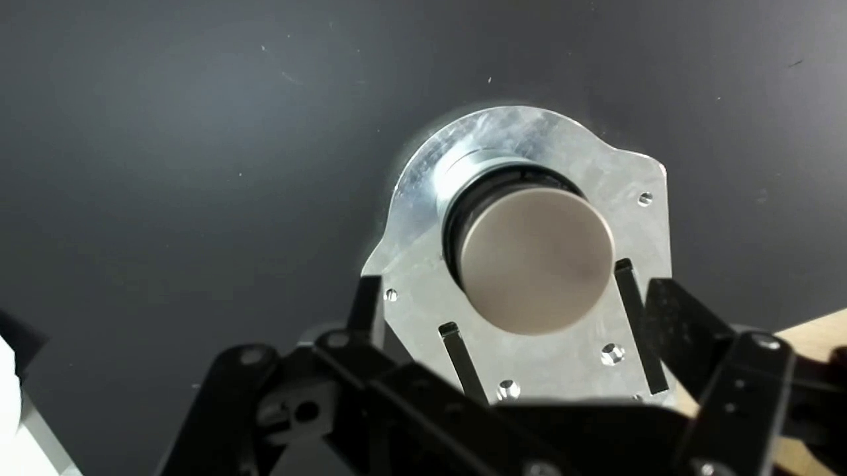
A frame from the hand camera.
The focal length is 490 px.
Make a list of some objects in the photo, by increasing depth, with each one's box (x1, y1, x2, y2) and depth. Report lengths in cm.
- beige round cylinder: [457, 187, 614, 335], 16.6 cm
- silver metal plate: [363, 106, 675, 405], 31.1 cm

